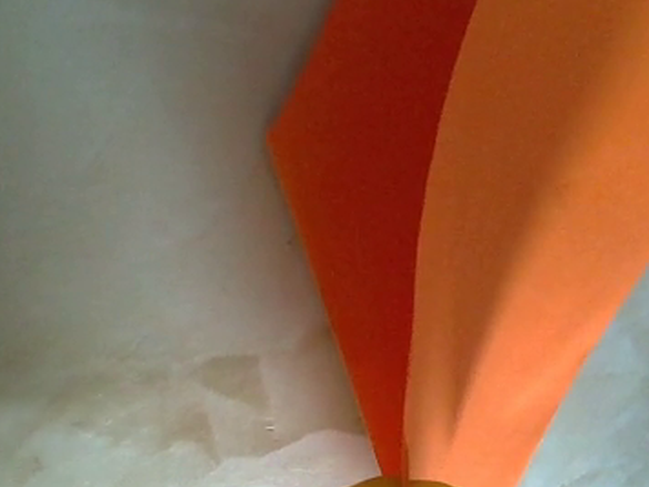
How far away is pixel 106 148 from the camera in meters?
0.081

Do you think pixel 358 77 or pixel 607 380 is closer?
pixel 358 77

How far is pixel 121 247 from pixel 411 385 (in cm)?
5.8

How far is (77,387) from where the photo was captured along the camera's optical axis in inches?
3.71

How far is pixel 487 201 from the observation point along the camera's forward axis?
4.44 inches

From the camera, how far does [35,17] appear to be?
0.233ft

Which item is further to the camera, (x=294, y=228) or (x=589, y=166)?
(x=589, y=166)

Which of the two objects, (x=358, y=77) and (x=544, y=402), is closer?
(x=358, y=77)

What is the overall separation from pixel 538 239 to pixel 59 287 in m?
0.079

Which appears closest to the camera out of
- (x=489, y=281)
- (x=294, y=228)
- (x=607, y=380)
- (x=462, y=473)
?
(x=294, y=228)

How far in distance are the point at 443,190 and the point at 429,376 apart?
0.120 ft

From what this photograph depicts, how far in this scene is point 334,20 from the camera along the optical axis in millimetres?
86

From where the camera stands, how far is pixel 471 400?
0.454 feet

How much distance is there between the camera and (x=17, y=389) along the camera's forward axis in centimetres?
9.0

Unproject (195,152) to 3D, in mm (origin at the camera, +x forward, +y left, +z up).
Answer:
(86, 15, 11)

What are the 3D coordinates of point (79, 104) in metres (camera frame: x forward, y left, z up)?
(0.077, 0.025, 0.014)

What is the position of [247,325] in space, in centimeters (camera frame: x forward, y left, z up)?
(10.3, 1.1, -1.2)

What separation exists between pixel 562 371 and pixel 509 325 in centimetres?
3.0

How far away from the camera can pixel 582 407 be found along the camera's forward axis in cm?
17.1

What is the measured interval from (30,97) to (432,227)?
5.9cm

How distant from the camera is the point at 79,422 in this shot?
0.097 metres

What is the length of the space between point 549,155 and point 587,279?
0.037 metres

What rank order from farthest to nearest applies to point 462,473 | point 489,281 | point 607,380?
point 607,380
point 462,473
point 489,281
